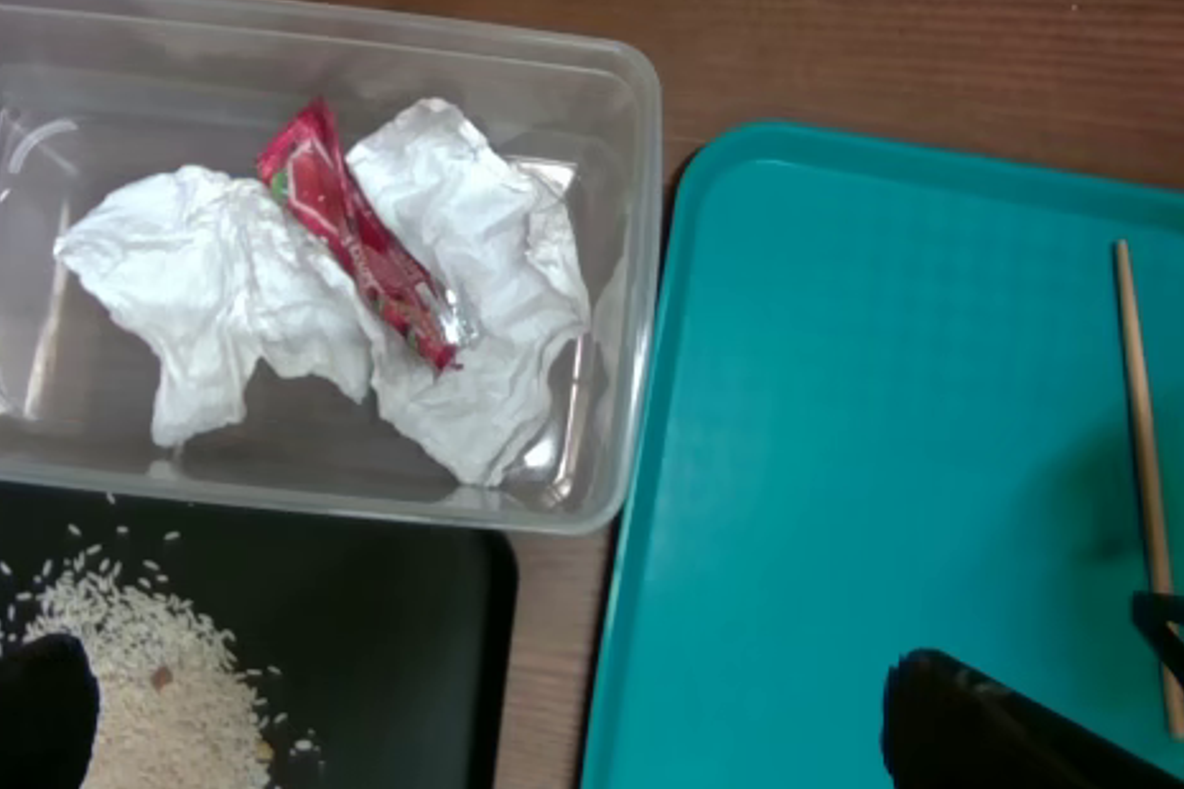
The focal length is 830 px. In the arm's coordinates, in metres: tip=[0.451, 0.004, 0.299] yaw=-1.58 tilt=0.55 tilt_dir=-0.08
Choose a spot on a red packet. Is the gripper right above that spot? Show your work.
Red packet: at (306, 179)
Where the gripper would land: (464, 533)
Gap right in the image ~ -0.071 m
Gap up in the image ~ 0.150 m
Image right, in the arm's axes = (cos(yaw), sin(yaw)) = (cos(-1.58), sin(-1.58)) = (-0.009, -1.000)
Image up, in the arm's axes = (-sin(yaw), cos(yaw)) = (1.000, -0.009)
Move = gap right * image right + gap up * image up = -0.071 * (-0.009, -1.000) + 0.150 * (1.000, -0.009) = (0.151, 0.070) m
Target = tip + move = (0.451, 0.004) + (0.151, 0.070) = (0.602, 0.074) m
Length of the move = sqrt(0.151**2 + 0.070**2) = 0.166 m
Lined up (within 0.02 m)? 0.166 >= 0.02, so no
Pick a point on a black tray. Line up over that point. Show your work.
Black tray: at (365, 604)
Where the gripper would land: (464, 533)
Gap right in the image ~ -0.046 m
Gap up in the image ~ -0.039 m
Image right, in the arm's axes = (cos(yaw), sin(yaw)) = (cos(-1.58), sin(-1.58)) = (-0.009, -1.000)
Image up, in the arm's axes = (-sin(yaw), cos(yaw)) = (1.000, -0.009)
Move = gap right * image right + gap up * image up = -0.046 * (-0.009, -1.000) + (-0.039) * (1.000, -0.009) = (-0.039, 0.046) m
Target = tip + move = (0.451, 0.004) + (-0.039, 0.046) = (0.412, 0.050) m
Length of the move = sqrt((-0.039)**2 + 0.046**2) = 0.060 m
Lined up before the move (within 0.02 m)? 0.060 >= 0.02, so no
